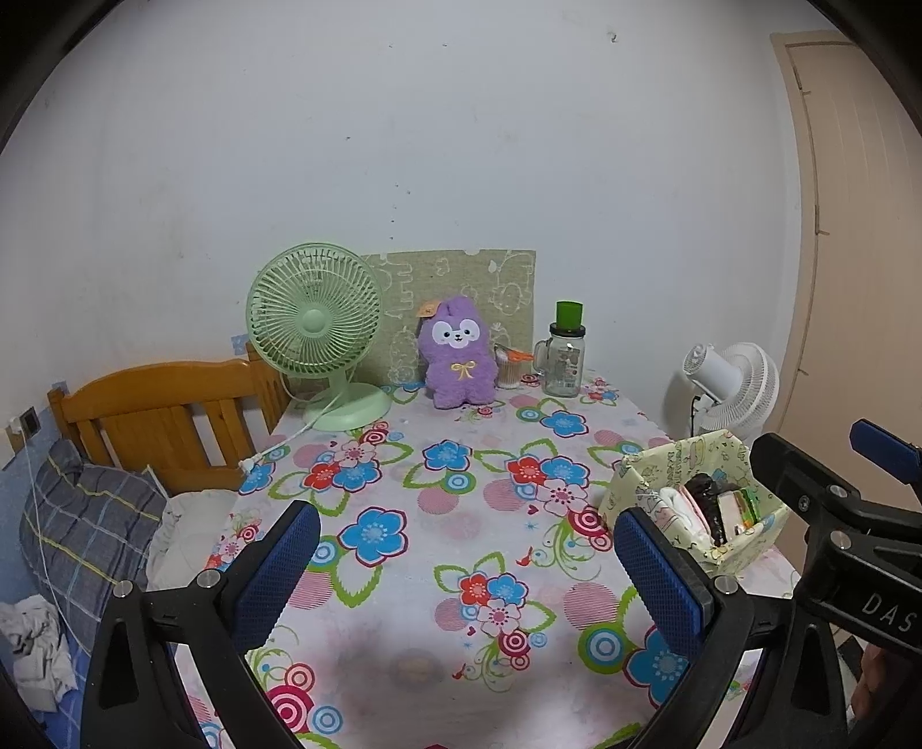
Query: position of the purple plush toy wrt camera, x forward, y right, z down, units inches?
Result: (25.8, -0.2, -2.3)
Query: With axes x forward, y right, z down, give the vector in inches that goes from the camera to the green lid.
Result: (25.2, 7.8, -6.9)
